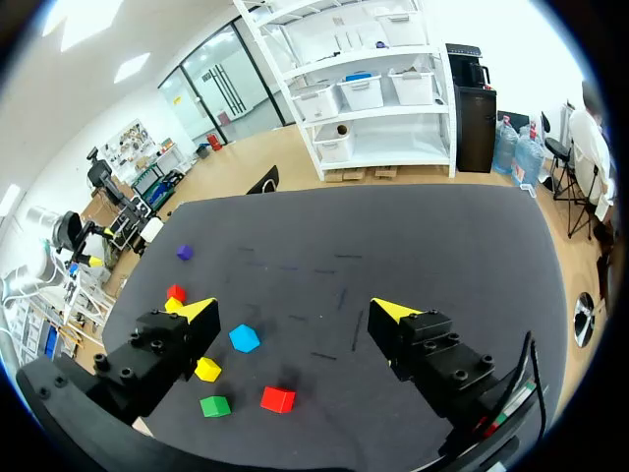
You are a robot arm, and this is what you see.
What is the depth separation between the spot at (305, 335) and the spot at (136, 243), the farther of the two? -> 2.48 m
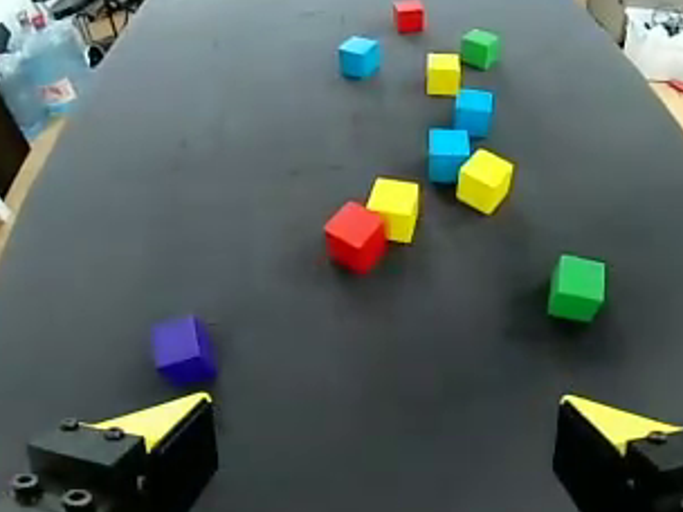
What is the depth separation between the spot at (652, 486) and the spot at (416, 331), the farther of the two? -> 0.23 m
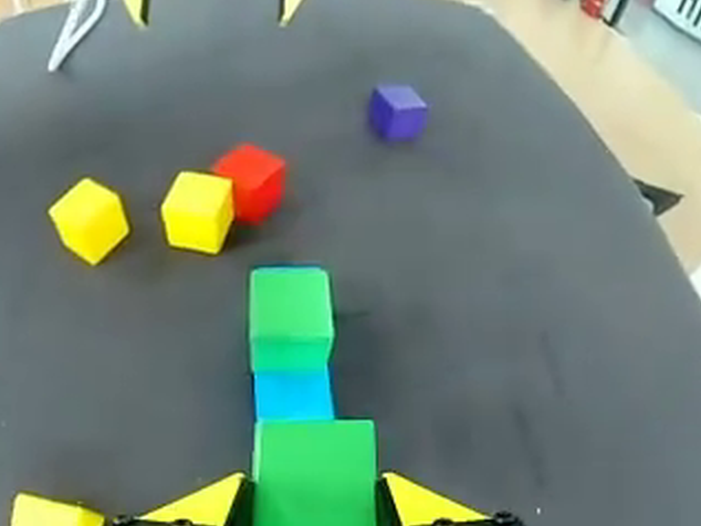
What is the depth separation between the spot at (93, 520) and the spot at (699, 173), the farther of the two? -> 1.99 m
